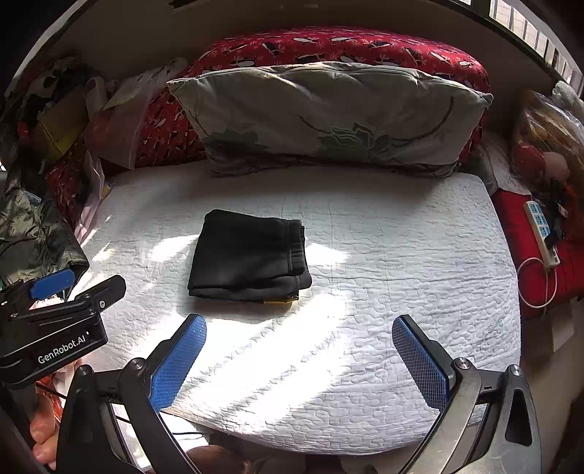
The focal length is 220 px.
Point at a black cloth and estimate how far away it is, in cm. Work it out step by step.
Location: (246, 257)
Edge pixels: (247, 300), (258, 217)
Apparent size = √((258 − 247)² + (300 − 217)²) = 84 px
Real size ≈ 13.0 cm
Depth = focal length × real size ÷ apparent size = 220 × 13.0 ÷ 84 = 34.0 cm
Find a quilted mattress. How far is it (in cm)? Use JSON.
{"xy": [313, 374], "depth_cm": 30.8}
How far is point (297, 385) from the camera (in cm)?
30.3
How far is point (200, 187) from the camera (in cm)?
49.1
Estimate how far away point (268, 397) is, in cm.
29.7
